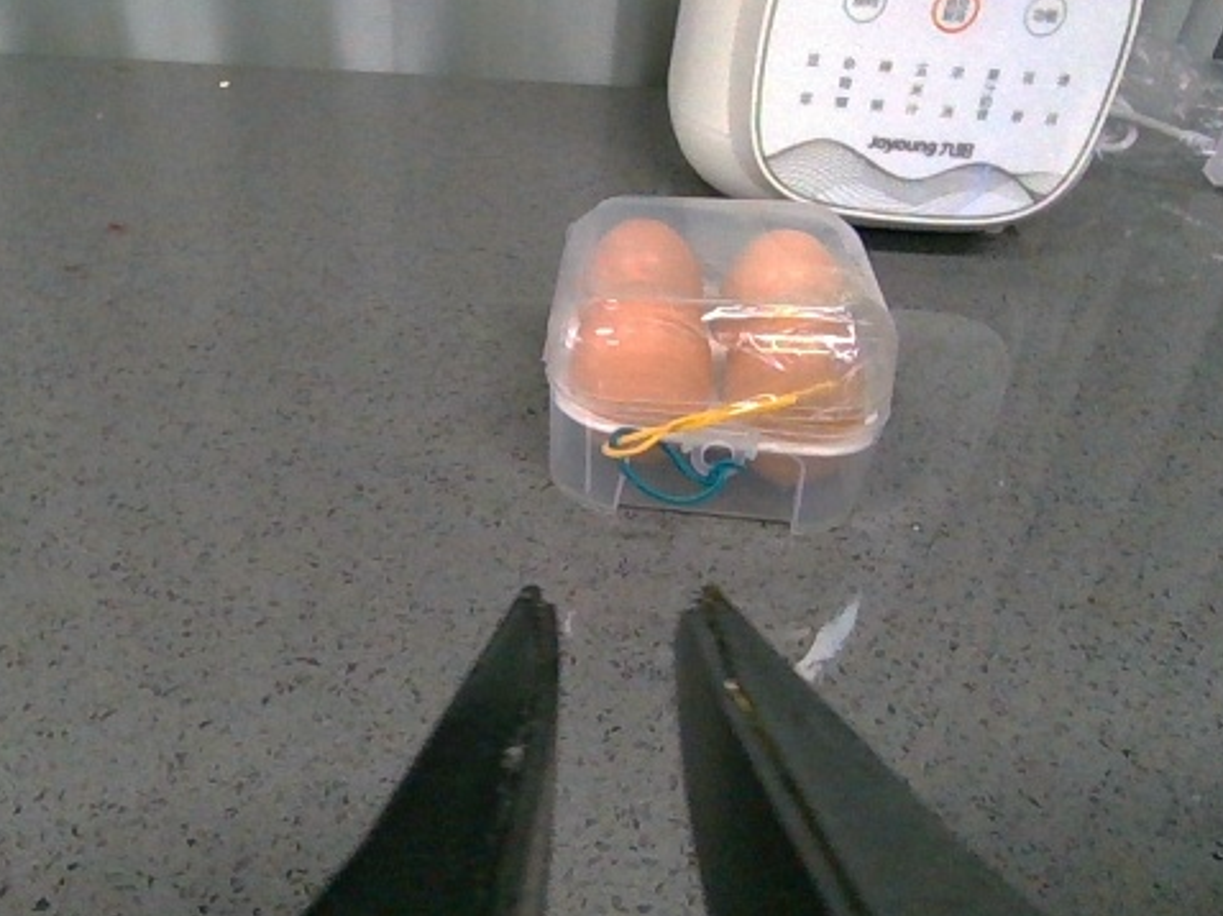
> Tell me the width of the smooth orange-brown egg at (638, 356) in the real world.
about 0.04 metres
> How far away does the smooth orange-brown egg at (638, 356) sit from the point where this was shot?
about 0.29 metres
